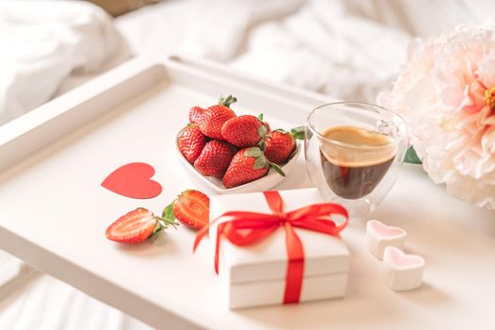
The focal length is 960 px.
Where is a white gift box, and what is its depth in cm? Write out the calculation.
Position in the image: (271, 255)
Endpoints: (210, 239), (347, 272)
Size in pixels = sqrt((347 - 210)^2 + (272 - 239)^2) = 141 px
Physical size: about 9.7 cm
Depth = focal length * physical size / size in pixels = 960 * 9.7 / 141 = 66.0 cm
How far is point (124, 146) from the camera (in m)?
0.836
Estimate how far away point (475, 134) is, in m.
0.716
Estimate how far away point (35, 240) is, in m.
0.712
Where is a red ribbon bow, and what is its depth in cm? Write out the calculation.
Position in the image: (270, 223)
Endpoints: (196, 235), (345, 225)
Size in pixels = sqrt((345 - 196)^2 + (235 - 225)^2) = 149 px
Physical size: about 10.5 cm
Depth = focal length * physical size / size in pixels = 960 * 10.5 / 149 = 67.7 cm
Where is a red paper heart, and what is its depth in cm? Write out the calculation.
Position in the image: (133, 181)
Endpoints: (105, 179), (160, 185)
Size in pixels = sqrt((160 - 105)^2 + (185 - 179)^2) = 55 px
Physical size: about 4.6 cm
Depth = focal length * physical size / size in pixels = 960 * 4.6 / 55 = 80.3 cm
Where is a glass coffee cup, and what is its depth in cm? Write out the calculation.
Position in the image: (354, 153)
Endpoints: (351, 102), (358, 216)
Size in pixels = sqrt((358 - 351)^2 + (216 - 102)^2) = 114 px
Physical size: about 8.9 cm
Depth = focal length * physical size / size in pixels = 960 * 8.9 / 114 = 74.9 cm
